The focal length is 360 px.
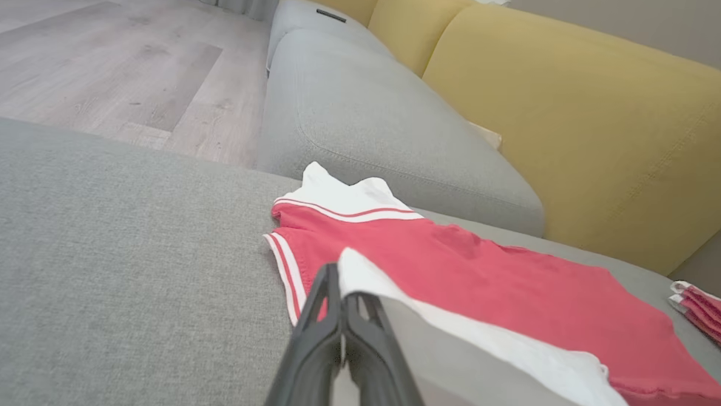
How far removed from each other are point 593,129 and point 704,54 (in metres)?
0.42

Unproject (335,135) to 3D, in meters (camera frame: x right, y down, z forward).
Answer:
(-0.043, -0.112, 0.621)

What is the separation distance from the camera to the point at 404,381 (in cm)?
6.6

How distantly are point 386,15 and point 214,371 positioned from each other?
2435 mm

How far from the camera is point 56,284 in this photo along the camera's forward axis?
0.18 metres

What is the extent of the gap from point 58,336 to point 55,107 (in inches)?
46.05

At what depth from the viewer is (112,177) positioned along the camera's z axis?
27.7 cm

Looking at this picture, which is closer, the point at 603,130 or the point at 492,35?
the point at 603,130

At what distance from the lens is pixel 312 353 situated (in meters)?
0.07

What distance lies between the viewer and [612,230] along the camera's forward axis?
711 millimetres

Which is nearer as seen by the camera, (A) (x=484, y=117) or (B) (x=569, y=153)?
(B) (x=569, y=153)

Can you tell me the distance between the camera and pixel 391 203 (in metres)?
0.37

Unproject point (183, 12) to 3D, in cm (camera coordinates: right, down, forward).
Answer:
(-124.8, -134.1, 258.6)

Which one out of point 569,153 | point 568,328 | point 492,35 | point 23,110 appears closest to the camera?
point 568,328

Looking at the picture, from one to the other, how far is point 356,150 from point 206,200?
0.35m

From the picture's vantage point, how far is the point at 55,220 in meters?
0.21

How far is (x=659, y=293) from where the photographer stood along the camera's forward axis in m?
0.49
